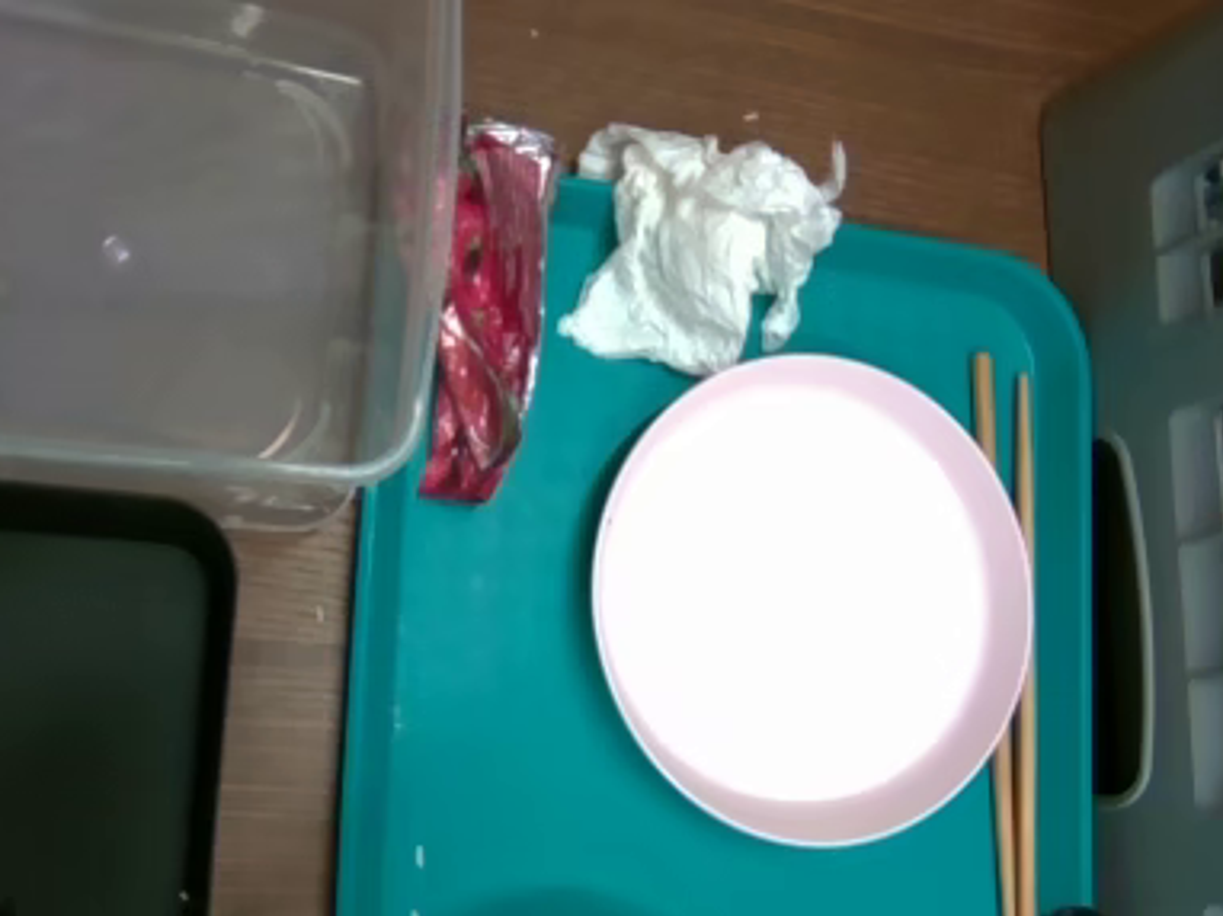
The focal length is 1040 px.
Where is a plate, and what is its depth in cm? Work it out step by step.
Position in the image: (808, 558)
Opposite edges: (813, 357), (813, 843)
Span in the image = 843 - 357 = 486 px
True span ≈ 18.9 cm
Distance = focal length * true span / span in the image = 1040 * 18.9 / 486 = 40.4 cm
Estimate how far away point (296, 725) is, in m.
0.363
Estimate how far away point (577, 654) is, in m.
0.391
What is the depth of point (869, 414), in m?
0.422
